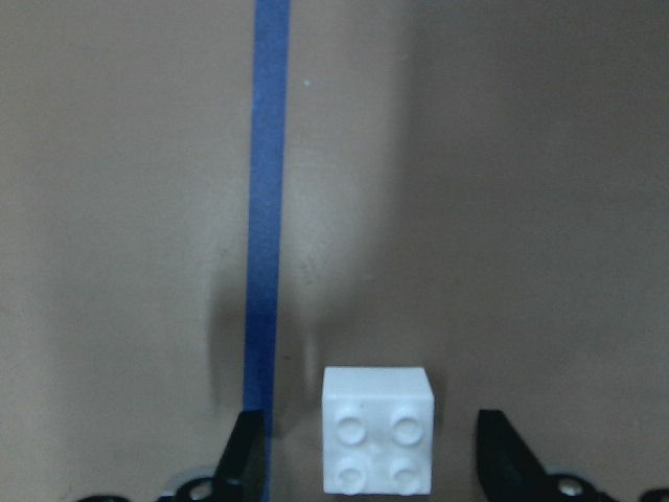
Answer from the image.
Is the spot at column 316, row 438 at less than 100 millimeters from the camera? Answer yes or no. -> No.
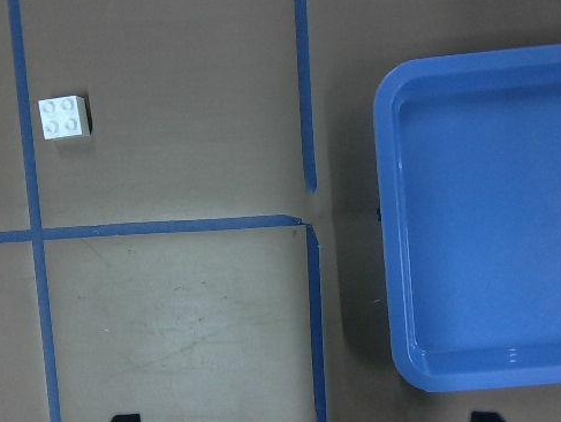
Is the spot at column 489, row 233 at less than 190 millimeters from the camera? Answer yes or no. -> No.
